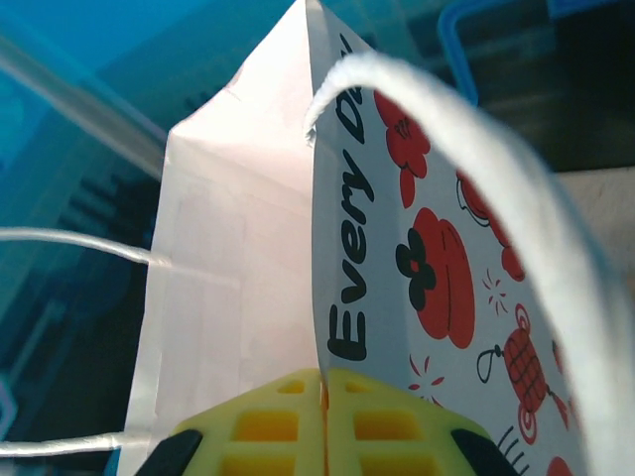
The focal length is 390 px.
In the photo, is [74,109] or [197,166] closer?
[197,166]

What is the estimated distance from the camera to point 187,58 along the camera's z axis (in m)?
0.570

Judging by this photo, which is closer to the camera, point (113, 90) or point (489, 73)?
point (489, 73)

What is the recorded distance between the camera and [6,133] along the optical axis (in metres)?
0.667

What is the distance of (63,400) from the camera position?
0.737 m

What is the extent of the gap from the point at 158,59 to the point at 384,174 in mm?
589

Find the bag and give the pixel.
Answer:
(417, 258)

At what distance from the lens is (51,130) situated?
2.354 feet

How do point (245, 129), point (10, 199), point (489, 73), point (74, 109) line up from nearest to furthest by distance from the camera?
point (245, 129), point (489, 73), point (10, 199), point (74, 109)

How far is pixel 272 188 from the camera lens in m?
0.218

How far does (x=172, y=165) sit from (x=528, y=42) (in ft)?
1.263

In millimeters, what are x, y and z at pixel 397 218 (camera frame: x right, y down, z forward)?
(28, -8, 140)

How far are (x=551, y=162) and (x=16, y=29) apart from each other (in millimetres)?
854

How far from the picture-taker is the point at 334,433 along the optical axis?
0.202 feet

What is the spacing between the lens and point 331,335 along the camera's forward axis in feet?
0.327

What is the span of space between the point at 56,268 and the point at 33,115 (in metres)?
0.281

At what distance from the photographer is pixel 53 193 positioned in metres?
0.722

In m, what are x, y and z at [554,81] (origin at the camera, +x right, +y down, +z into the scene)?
(0.260, -0.177, 0.424)
